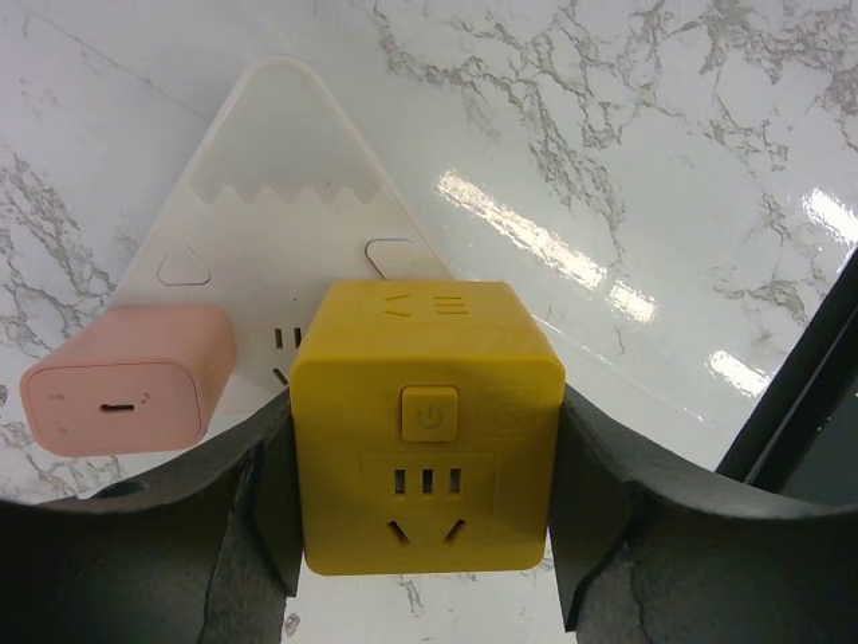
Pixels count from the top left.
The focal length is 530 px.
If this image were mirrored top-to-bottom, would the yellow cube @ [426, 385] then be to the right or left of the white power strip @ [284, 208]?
right
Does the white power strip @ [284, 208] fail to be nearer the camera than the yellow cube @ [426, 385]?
yes
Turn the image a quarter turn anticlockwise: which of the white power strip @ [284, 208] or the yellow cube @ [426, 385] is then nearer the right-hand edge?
the yellow cube
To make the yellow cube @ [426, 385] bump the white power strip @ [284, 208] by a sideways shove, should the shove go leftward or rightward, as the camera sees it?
leftward
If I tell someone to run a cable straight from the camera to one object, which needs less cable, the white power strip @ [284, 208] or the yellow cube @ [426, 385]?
the yellow cube
